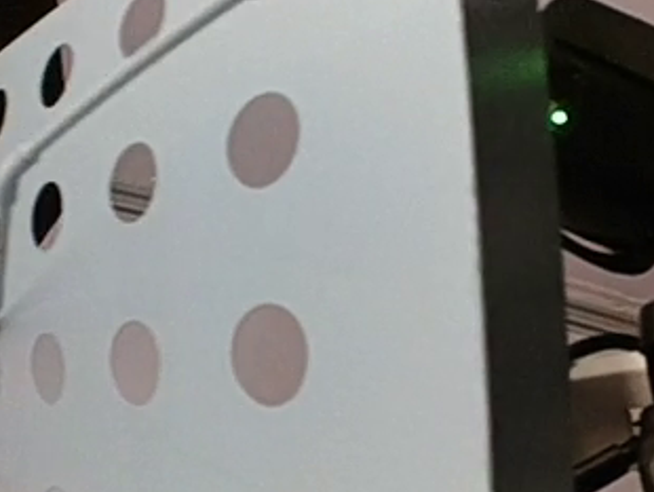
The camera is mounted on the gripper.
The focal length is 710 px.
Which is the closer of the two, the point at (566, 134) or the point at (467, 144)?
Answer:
The point at (467, 144)
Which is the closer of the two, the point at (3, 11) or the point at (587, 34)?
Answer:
The point at (587, 34)
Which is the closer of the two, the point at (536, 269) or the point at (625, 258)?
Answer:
The point at (536, 269)
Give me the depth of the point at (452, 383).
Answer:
92 mm
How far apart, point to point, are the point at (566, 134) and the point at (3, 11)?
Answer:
2804 mm
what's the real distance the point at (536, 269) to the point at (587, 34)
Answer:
129 mm
